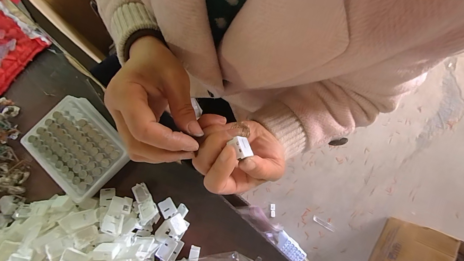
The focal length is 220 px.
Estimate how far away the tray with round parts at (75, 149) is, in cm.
32.4
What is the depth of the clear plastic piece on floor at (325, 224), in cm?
98.6
